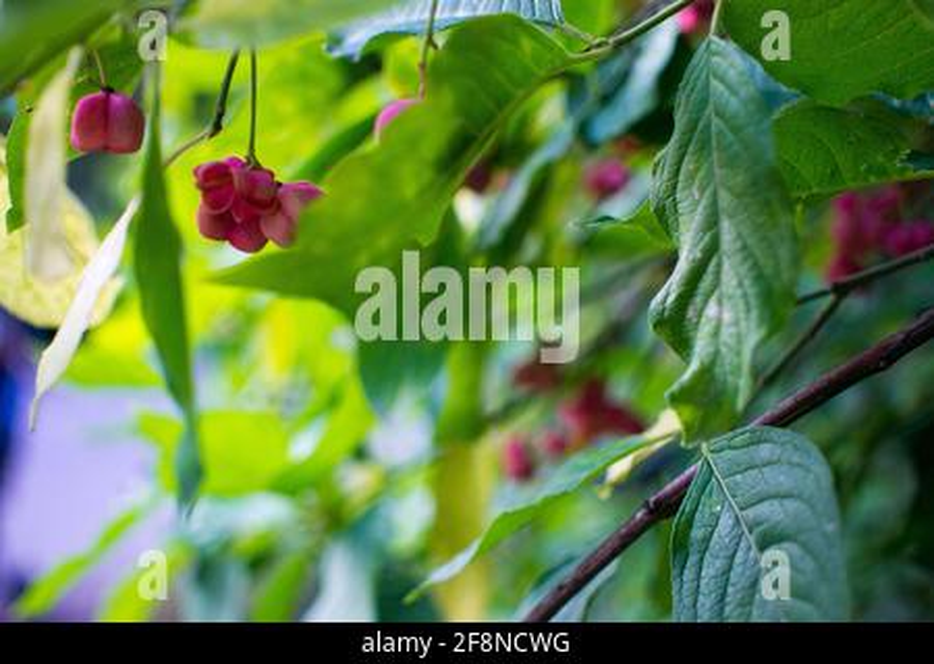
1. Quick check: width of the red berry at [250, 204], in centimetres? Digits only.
1.8
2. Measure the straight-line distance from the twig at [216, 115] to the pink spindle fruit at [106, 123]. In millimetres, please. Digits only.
20
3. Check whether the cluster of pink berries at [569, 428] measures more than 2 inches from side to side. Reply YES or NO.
NO
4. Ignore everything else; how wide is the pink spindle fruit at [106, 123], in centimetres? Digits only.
1.3
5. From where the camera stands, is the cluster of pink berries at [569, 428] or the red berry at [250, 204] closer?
red berry
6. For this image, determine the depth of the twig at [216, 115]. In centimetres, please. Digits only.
34.8
